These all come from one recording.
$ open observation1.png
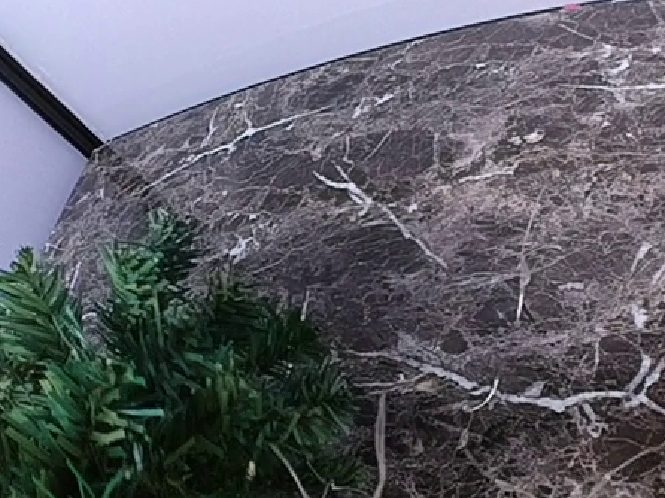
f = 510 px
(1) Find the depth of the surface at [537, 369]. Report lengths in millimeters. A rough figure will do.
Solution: Roughly 272 millimetres.
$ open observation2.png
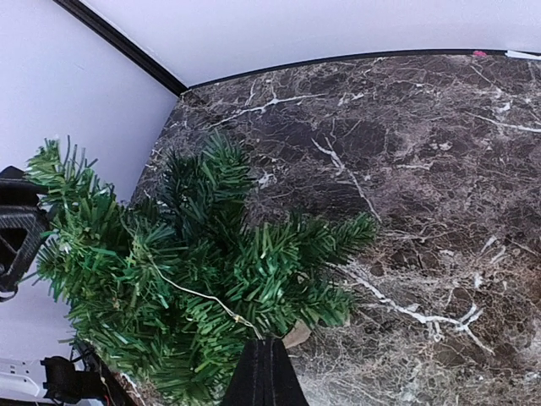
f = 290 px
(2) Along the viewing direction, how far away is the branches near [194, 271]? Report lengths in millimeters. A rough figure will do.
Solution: Roughly 162 millimetres.
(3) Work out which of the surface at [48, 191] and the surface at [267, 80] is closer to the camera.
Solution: The surface at [48, 191].
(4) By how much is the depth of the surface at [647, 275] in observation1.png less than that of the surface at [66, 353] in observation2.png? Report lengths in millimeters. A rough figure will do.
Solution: 323 millimetres.
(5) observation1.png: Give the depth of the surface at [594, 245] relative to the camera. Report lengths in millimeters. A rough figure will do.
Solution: Roughly 294 millimetres.
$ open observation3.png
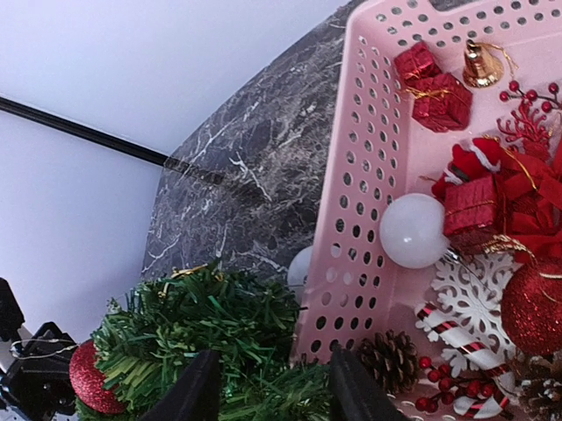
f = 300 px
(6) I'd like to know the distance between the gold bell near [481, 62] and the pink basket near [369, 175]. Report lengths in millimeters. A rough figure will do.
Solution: Roughly 127 millimetres.
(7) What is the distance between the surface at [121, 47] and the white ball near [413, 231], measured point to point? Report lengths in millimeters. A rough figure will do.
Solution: Roughly 621 millimetres.
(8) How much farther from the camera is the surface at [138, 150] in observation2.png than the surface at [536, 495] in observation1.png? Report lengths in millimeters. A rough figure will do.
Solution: 490 millimetres.
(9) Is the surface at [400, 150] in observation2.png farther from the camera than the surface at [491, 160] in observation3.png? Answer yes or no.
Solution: Yes.
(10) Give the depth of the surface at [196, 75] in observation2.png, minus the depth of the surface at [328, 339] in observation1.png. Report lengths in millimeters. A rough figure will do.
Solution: 361 millimetres.
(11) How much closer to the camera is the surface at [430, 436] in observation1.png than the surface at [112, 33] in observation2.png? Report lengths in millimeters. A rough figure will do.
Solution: 301 millimetres.
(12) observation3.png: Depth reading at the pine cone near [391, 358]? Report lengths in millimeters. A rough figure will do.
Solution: Roughly 160 millimetres.
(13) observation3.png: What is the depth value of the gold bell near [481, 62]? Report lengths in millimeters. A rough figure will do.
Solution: Roughly 167 millimetres.
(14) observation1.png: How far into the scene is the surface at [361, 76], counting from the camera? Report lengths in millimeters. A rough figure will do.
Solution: Roughly 509 millimetres.
